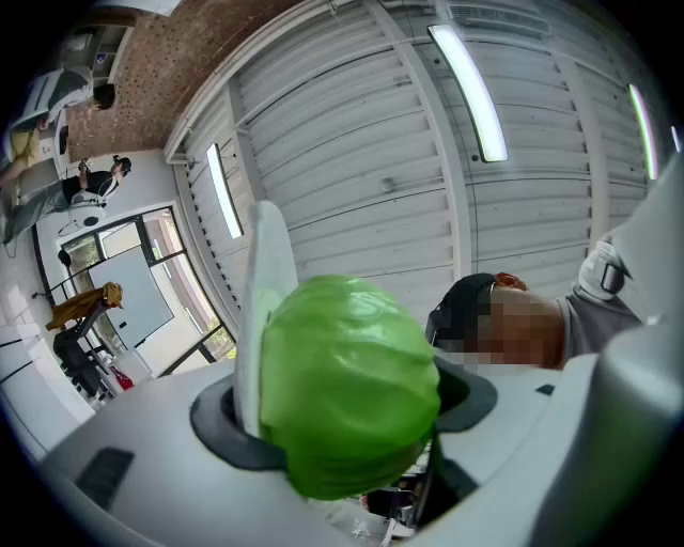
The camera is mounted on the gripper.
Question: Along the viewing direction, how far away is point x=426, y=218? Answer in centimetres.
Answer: 130 cm

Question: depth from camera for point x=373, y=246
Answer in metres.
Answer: 1.56 m

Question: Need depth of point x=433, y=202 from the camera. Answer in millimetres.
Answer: 1233 mm

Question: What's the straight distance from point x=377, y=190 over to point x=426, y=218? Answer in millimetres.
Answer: 505 mm

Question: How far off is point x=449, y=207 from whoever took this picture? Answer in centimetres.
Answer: 120 cm

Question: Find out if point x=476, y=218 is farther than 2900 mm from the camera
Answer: No

